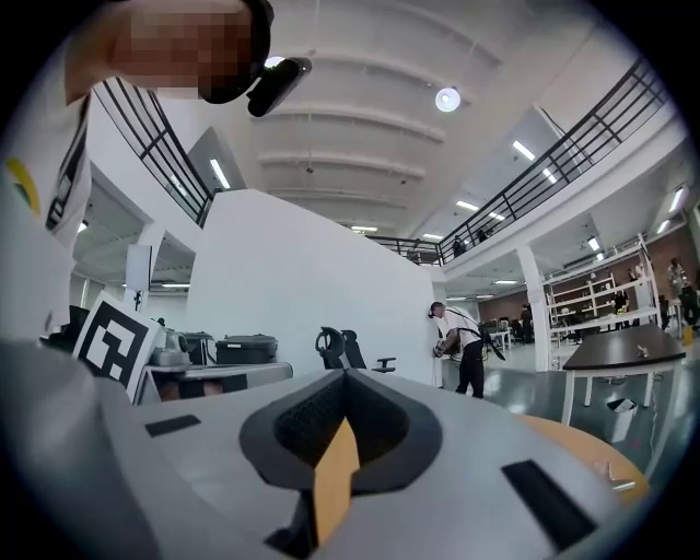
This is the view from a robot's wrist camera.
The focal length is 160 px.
**Question:** how far between the point at [371, 348] and the person near [466, 347]
Answer in feet. Round it.
**Answer:** Around 4 ft.

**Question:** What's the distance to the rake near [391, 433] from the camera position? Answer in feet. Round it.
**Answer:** I don't see any rake in this image.

